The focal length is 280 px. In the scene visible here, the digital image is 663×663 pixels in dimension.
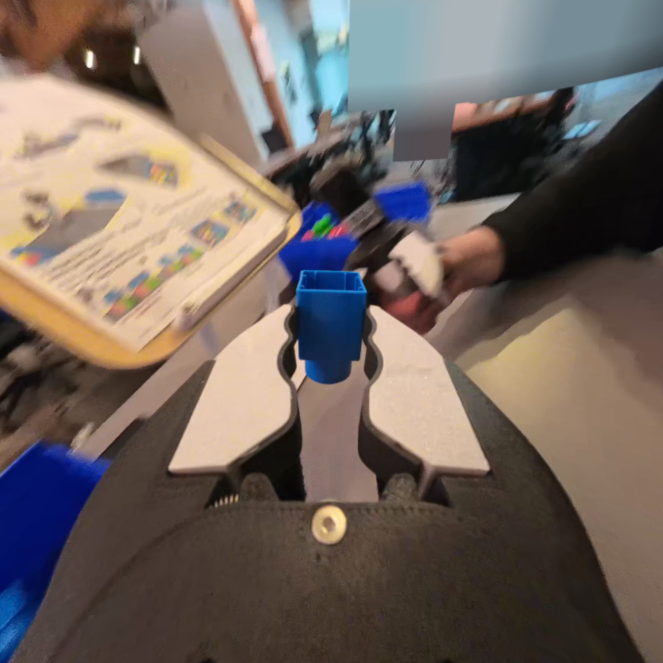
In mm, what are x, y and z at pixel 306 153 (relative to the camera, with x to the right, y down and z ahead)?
(-251, -1783, 2787)

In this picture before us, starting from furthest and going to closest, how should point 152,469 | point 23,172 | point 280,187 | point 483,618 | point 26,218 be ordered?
point 280,187 → point 23,172 → point 26,218 → point 152,469 → point 483,618

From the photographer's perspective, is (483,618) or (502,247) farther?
(502,247)

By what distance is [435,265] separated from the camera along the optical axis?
8.17 inches

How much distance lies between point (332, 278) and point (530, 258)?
37.0cm

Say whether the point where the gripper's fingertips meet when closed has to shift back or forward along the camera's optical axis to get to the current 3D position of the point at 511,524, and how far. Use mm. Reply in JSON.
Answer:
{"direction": "back", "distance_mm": 90}

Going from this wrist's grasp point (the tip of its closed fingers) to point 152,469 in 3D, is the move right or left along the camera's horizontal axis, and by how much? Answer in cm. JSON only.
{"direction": "left", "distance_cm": 3.9}

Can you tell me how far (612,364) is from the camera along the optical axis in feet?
0.952

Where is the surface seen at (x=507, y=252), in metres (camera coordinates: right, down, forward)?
(0.237, -0.107, 0.374)

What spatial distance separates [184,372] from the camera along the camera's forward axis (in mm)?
509

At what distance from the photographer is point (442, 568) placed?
0.144ft

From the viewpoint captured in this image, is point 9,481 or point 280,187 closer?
point 9,481

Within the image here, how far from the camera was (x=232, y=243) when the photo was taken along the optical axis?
35.6cm

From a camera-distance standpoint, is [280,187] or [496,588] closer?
[496,588]

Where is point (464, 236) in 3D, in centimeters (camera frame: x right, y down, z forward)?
(17.4, -12.4, 36.5)

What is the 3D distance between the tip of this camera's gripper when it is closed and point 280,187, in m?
3.640

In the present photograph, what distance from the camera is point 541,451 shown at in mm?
251

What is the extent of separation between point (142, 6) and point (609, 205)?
7605 millimetres

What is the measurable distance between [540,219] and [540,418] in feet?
0.870

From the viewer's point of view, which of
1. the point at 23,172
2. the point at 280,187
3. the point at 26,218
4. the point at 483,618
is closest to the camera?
the point at 483,618

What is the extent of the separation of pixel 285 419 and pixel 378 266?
0.241 m

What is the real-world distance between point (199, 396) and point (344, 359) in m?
0.075

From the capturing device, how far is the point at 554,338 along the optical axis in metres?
0.334

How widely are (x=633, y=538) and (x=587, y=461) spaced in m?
0.054

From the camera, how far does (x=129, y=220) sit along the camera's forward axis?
307mm

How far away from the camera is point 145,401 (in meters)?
0.477

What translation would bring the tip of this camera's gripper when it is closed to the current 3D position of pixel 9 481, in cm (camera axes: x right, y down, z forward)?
(-33.5, 16.6, 14.6)
